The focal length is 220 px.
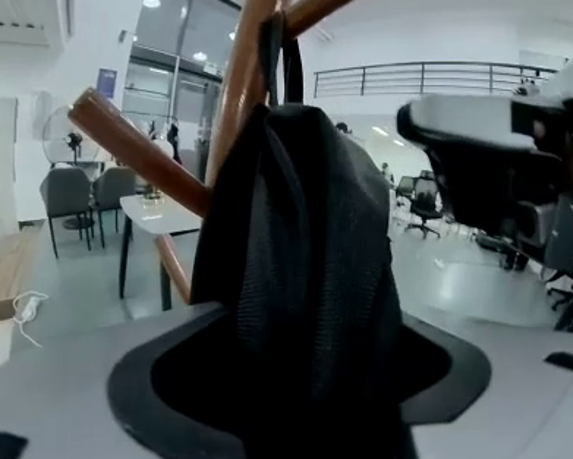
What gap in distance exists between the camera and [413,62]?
146.84 inches

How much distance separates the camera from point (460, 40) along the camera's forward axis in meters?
2.916

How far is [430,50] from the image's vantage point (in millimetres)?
3425

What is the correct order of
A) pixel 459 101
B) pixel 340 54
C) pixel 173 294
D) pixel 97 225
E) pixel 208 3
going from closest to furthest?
pixel 459 101
pixel 173 294
pixel 97 225
pixel 208 3
pixel 340 54

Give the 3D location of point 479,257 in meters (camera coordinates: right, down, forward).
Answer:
(2.967, 0.556, 2.778)

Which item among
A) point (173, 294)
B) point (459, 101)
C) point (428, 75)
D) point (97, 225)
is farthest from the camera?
point (428, 75)

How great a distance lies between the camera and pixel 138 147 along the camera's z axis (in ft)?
0.297

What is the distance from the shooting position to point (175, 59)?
10.703ft

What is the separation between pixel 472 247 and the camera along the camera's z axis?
3192mm

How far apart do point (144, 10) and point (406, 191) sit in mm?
6233

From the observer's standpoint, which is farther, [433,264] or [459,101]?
[433,264]

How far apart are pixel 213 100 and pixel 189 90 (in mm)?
573

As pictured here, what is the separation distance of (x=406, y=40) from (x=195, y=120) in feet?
17.550

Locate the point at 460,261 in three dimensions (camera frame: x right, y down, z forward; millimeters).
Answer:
(2418, 544, 2628)

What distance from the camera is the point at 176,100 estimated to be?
11.992 ft

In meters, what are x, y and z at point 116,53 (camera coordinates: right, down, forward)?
(-2.816, -2.643, 2.368)

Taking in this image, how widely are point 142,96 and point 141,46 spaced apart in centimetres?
93.5

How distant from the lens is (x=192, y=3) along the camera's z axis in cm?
293.7

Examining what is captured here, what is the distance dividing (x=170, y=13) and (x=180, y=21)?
0.258 m

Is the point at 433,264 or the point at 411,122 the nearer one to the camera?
the point at 411,122

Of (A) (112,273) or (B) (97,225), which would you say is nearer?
(A) (112,273)

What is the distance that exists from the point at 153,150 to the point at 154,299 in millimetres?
1798

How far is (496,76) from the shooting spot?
2788 mm
